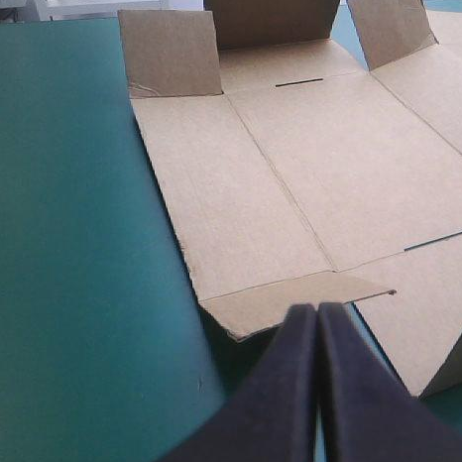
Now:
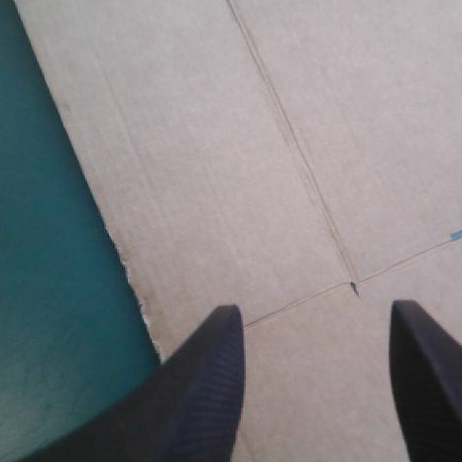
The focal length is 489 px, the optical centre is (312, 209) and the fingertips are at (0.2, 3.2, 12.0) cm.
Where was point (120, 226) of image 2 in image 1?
[184, 233]
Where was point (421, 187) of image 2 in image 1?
[381, 225]
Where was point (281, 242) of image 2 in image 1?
[284, 246]
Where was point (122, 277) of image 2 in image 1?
[181, 257]
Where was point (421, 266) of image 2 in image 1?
[383, 264]
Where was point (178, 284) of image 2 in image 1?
[215, 261]
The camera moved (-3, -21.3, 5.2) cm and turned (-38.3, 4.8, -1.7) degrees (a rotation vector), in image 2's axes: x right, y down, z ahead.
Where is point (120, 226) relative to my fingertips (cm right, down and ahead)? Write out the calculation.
Same point in image 1: (184, 233)
Lens distortion: small
Without the rotation = (184, 233) rotated by (38.3, -4.8, 1.7) degrees = (107, -152)
Disparity in y = -152 - 226 = -378 px
Pixels from centre = -152 - 209 = -361 px
Depth = (focal length * move down - pixels from centre * move ahead) / disparity = (489 * (-21.3) - (-361) * 5.2) / (-378) = (-10415.7 - (-1877.2)) / (-378) = -8538.5 / (-378) = 22.6 cm
Right of the camera = (x - centre x) * depth / focal length = (120 - 312) * 22.6 / 489 = -8.9 cm
Down from the camera = (y - centre y) * depth / focal length = (226 - 209) * 22.6 / 489 = 0.8 cm
From the fingertips = (right, down, depth) - fingertips = (-8.9, 0.8, 22.6) - (0.2, 3.2, 12.0) = (-9.1, -2.4, 10.6) cm
Between the fingers? no
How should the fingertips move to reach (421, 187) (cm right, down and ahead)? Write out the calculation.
Same point in image 1: (381, 225)
Lens distortion: small
Without the rotation = (381, 225) rotated by (38.3, -4.8, 1.7) degrees = (355, -148)
Disparity in y = -148 - 187 = -335 px
Pixels from centre = -148 - 209 = -357 px
Depth = (focal length * move down - pixels from centre * move ahead) / disparity = (489 * (-21.3) - (-357) * 5.2) / (-335) = (-10415.7 - (-1856.4)) / (-335) = -8559.3 / (-335) = 25.6 cm
Right of the camera = (x - centre x) * depth / focal length = (421 - 312) * 25.6 / 489 = 5.7 cm
Down from the camera = (y - centre y) * depth / focal length = (187 - 209) * 25.6 / 489 = -1.2 cm
From the fingertips = (right, down, depth) - fingertips = (5.7, -1.2, 25.6) - (0.2, 3.2, 12.0) = (5.5, -4.4, 13.6) cm
Between the fingers? no
